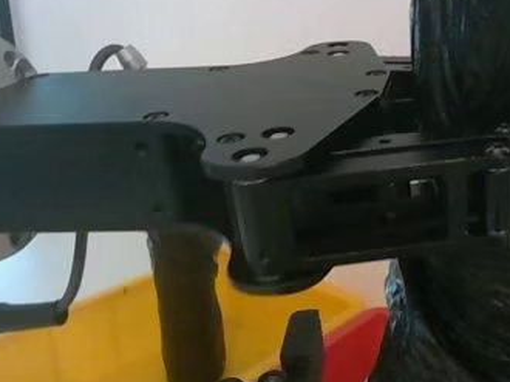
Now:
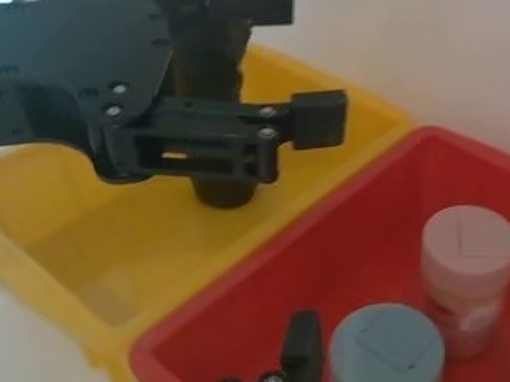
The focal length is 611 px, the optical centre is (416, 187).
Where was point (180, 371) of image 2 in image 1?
out of view
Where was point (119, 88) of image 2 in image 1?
moved
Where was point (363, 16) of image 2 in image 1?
hidden
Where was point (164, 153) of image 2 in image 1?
moved
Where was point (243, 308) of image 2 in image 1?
out of view
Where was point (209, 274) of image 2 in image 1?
out of view
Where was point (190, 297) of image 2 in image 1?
out of view
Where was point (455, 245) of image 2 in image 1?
out of view
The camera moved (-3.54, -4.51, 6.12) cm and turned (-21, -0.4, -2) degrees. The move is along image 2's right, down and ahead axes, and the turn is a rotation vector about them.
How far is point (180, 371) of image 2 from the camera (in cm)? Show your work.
Same point in image 1: out of view, so can't triangulate
Estimated depth ≈ 29.7 cm
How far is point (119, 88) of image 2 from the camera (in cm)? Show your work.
Same point in image 1: it moved, so can't triangulate
Estimated depth ≈ 18.8 cm
